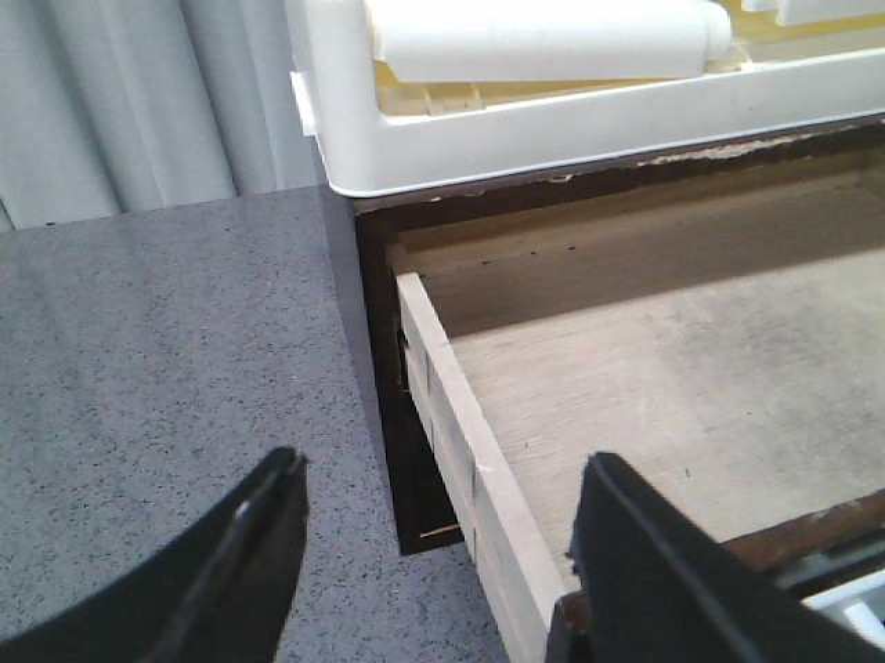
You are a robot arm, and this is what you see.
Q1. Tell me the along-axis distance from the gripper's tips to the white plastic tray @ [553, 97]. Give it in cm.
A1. 17.8 centimeters.

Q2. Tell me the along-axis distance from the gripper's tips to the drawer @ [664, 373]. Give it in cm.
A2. 17.6 centimeters.

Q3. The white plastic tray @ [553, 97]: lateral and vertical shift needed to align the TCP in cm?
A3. Right by 4.6 centimeters, up by 5.4 centimeters.

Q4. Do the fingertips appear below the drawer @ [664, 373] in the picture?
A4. Yes.

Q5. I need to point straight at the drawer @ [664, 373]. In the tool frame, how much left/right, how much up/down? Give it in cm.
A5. Right by 10.1 centimeters, down by 6.4 centimeters.

